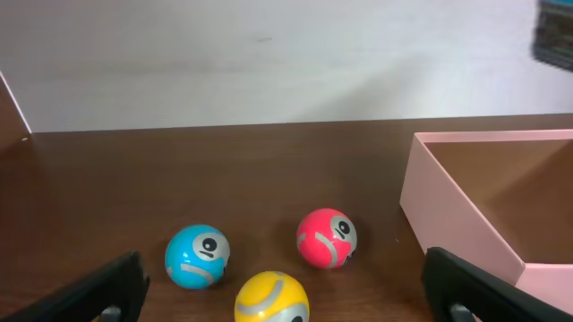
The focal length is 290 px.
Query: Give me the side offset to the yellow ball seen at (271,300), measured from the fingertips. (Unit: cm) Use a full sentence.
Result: In the left-right direction, the yellow ball seen at (271,300) is displaced from the claw by 1.1 centimetres to the left.
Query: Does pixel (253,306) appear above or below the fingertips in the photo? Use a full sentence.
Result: In the photo, pixel (253,306) is below the fingertips.
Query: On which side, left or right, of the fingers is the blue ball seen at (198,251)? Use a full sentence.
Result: Relative to my fingers, the blue ball seen at (198,251) is on my left.
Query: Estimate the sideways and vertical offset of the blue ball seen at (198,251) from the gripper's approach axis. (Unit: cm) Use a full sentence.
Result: To line the gripper up with the blue ball seen at (198,251) in its own frame, it should move 7.7 centimetres to the left and 10.8 centimetres down.
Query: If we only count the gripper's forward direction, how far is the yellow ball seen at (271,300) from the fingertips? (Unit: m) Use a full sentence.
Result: The yellow ball seen at (271,300) lies ahead of the gripper tips, along the gripper axis, by 0.072 metres.
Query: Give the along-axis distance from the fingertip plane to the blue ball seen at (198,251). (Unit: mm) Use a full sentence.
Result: The axial distance from the jaws to the blue ball seen at (198,251) is 120 millimetres.
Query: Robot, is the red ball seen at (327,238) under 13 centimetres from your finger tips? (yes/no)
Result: No.
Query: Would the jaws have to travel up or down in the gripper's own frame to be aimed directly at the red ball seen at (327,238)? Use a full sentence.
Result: To aim directly at the red ball seen at (327,238), the end effector must shift, in its own frame, down.
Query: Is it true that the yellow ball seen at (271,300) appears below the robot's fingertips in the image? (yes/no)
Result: Yes.
